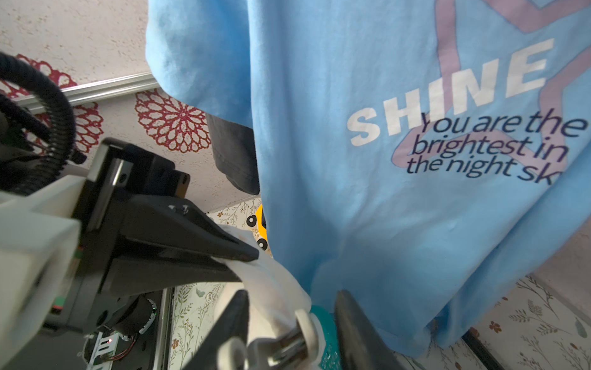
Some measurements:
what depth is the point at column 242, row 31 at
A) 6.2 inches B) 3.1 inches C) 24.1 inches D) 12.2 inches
A
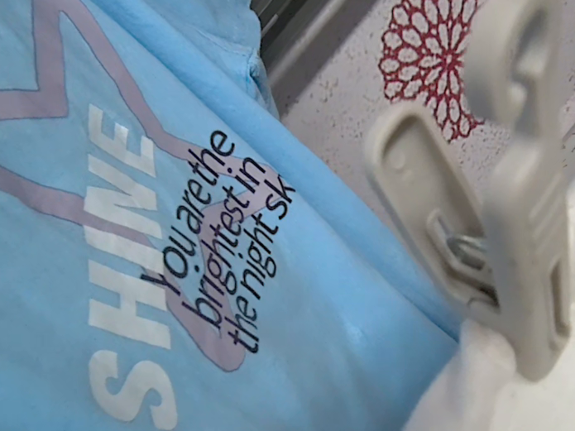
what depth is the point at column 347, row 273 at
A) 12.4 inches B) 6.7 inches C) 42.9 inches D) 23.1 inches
A
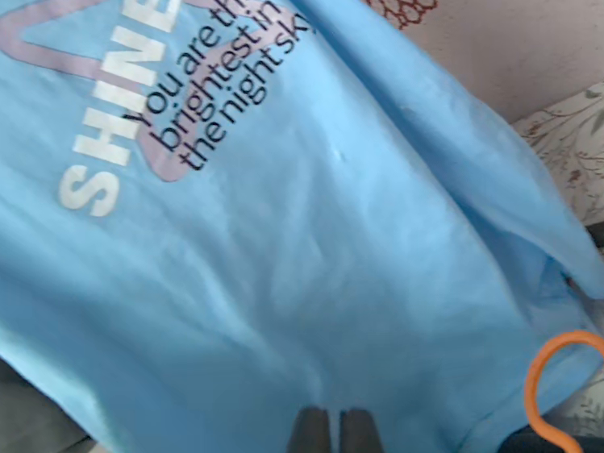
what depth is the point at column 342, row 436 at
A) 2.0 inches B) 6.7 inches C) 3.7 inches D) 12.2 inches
C
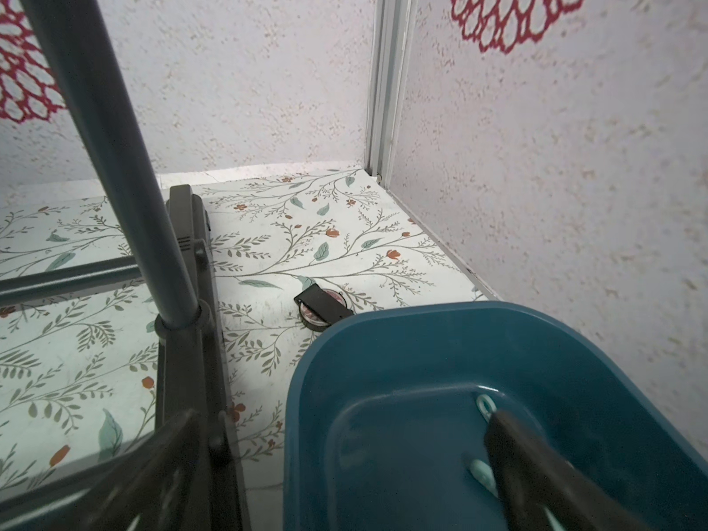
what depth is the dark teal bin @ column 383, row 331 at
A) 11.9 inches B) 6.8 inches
B
